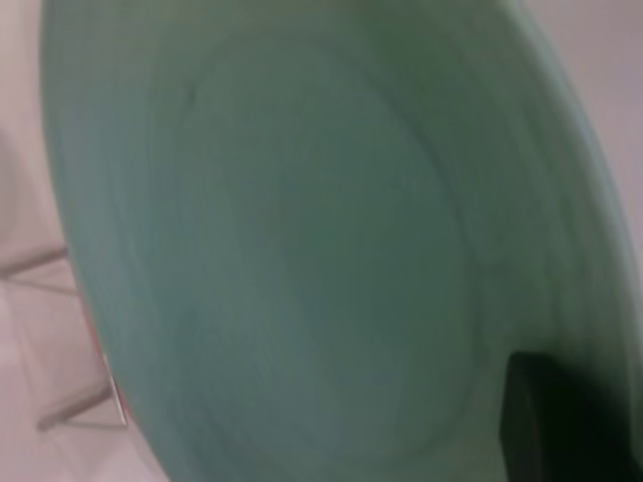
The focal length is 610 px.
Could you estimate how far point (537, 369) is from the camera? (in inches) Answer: Point (537, 369) sits about 4.5 in away.
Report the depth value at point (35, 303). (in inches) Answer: 13.3 in or so.
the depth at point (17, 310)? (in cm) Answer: The camera is 33.2 cm from point (17, 310).
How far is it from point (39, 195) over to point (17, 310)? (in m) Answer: Somewhere around 0.065 m.
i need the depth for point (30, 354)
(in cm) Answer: 33.4 cm.
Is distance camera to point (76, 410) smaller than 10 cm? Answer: no
